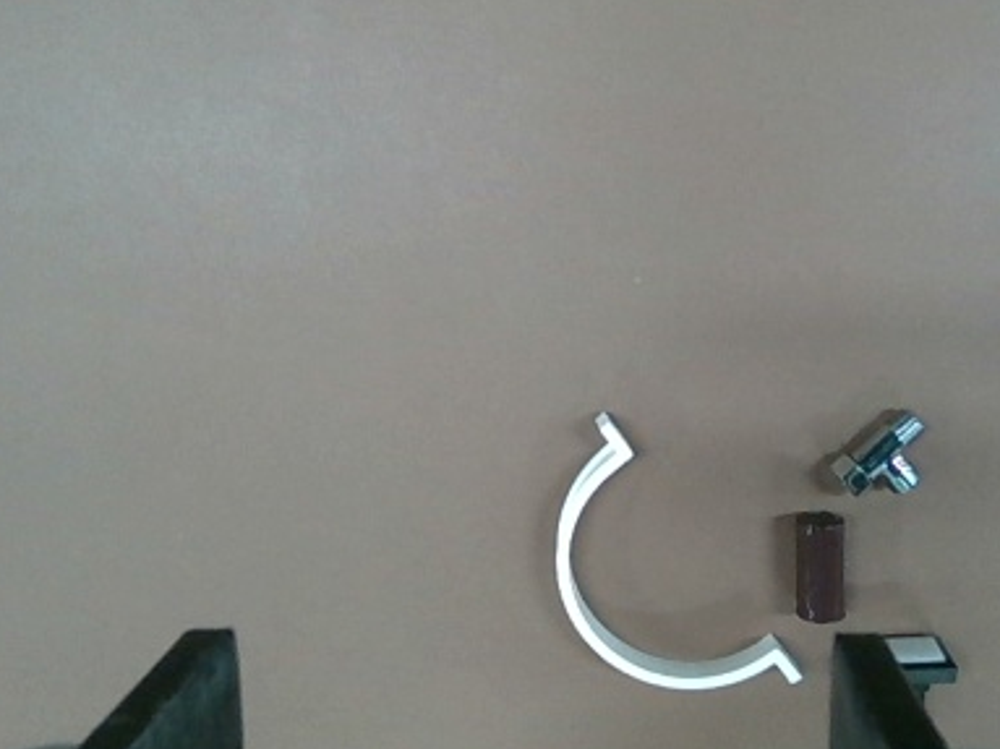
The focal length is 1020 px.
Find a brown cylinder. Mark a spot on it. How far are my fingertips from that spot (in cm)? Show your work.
Where the fingertips would meet: at (534, 690), depth: about 16.4 cm
Brown cylinder: at (818, 531), depth: about 59.6 cm
Ahead = object depth - fingertip depth = 59.6 - 16.4 = 43.2 cm
Right of the fingertips: about 14.0 cm
Down from the fingertips: about 6.9 cm
Total distance = sqrt(ahead^2 + right^2 + down^2) = sqrt(43.2^2 + 14.0^2 + 6.9^2) = 45.9 cm
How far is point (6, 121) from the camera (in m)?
0.589
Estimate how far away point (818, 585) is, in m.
0.599
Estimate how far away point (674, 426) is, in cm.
61.4
